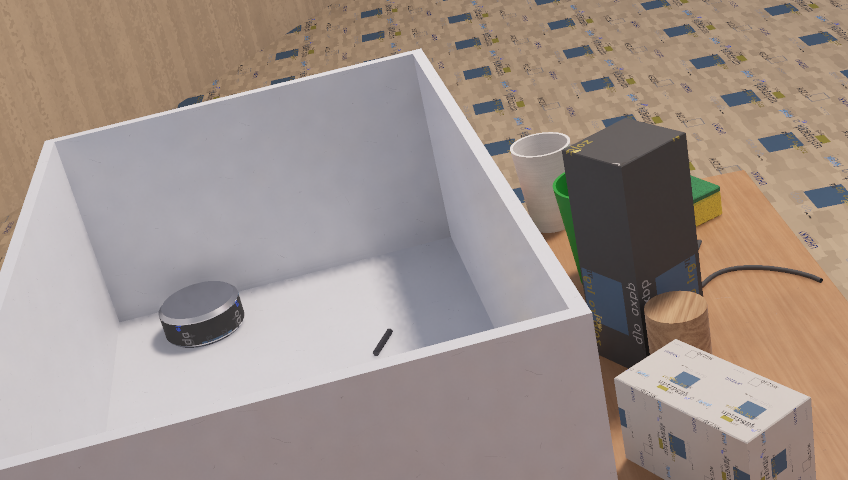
Between the cup located at (540, 176) and the box located at (712, 419), the one that comes first in depth is the box.
The spot at (93, 358) and the spot at (561, 353) differ in depth, and the closer of them is the spot at (561, 353).
The spot at (627, 261) sits 38.4 inches from the camera.
Out of the spot at (603, 458) and the spot at (242, 384), the one further from the camera is the spot at (242, 384).
The range from the camera to the can located at (201, 314) is 47.5 inches.
The camera is separated from the spot at (294, 144) by 49.4 inches.
Measured from the camera, the spot at (578, 274) is 47.5 inches away.
